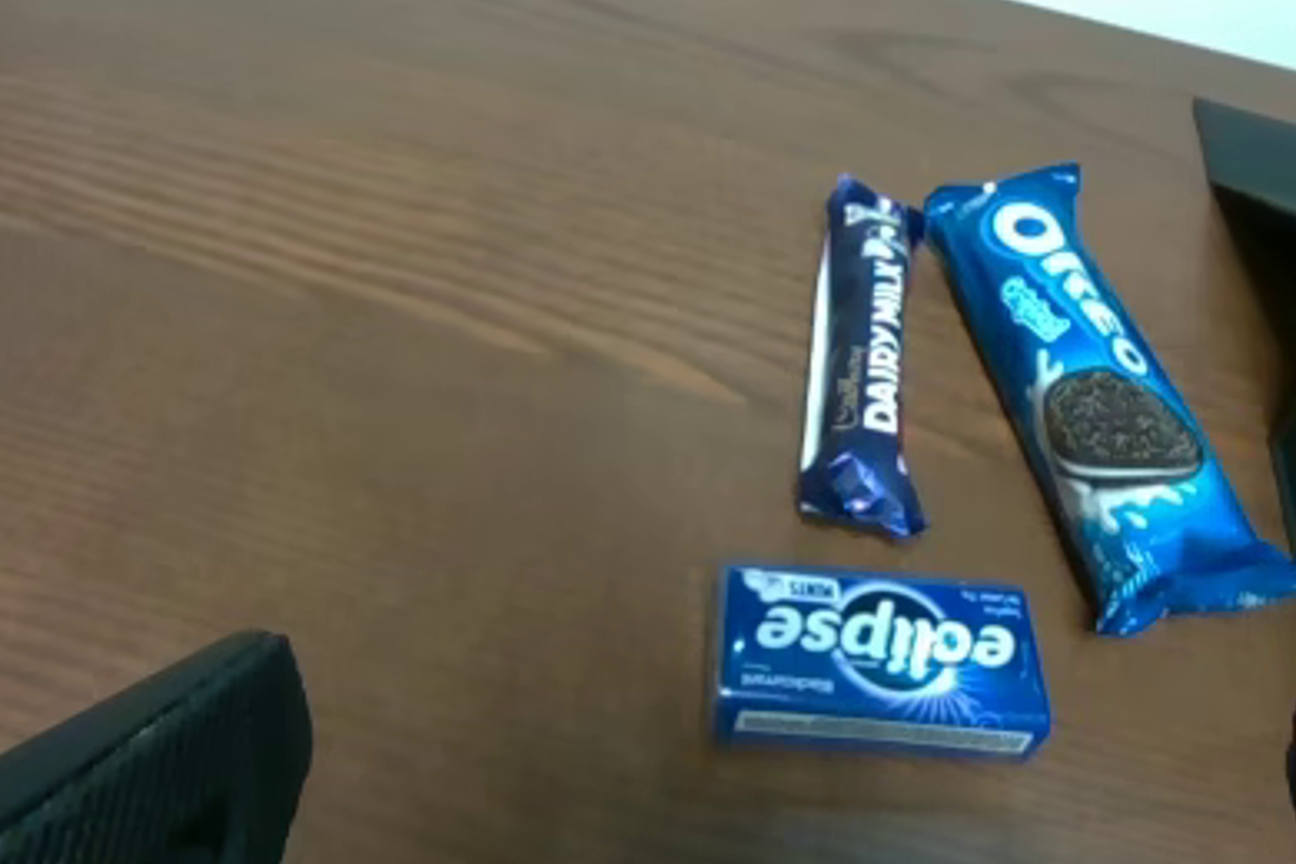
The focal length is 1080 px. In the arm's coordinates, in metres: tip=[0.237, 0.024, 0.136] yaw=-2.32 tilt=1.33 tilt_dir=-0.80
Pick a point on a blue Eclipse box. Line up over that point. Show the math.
Blue Eclipse box: at (885, 662)
Spot straight below the gripper: below the image
Error right in the image ≈ 0.047 m
Error up in the image ≈ 0.086 m
Image right, in the arm's axes = (cos(yaw), sin(yaw)) = (cos(-2.32), sin(-2.32)) = (-0.681, -0.732)
Image up, in the arm's axes = (-sin(yaw), cos(yaw)) = (0.732, -0.681)
Move = error right × image right + error up × image up = 0.047 × (-0.681, -0.732) + 0.086 × (0.732, -0.681) = (0.031, -0.093) m
Goal = tip + move = (0.237, 0.024) + (0.031, -0.093) = (0.268, -0.069) m
Distance to move = √(0.031² + (-0.093)²) = 0.098 m
Already lined up (within 0.02 m)? 0.098 ≥ 0.02, so no
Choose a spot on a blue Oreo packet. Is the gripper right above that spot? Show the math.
Blue Oreo packet: at (1171, 559)
Spot straight below the gripper: below the image
Error right in the image ≈ 0.120 m
Error up in the image ≈ 0.117 m
Image right, in the arm's axes = (cos(yaw), sin(yaw)) = (cos(-2.32), sin(-2.32)) = (-0.681, -0.732)
Image up, in the arm's axes = (-sin(yaw), cos(yaw)) = (0.732, -0.681)
Move = error right × image right + error up × image up = 0.120 × (-0.681, -0.732) + 0.117 × (0.732, -0.681) = (0.004, -0.168) m
Goal = tip + move = (0.237, 0.024) + (0.004, -0.168) = (0.241, -0.144) m
Distance to move = √(0.004² + (-0.168)²) = 0.168 m
Lined up (within 0.02 m)? 0.168 ≥ 0.02, so no
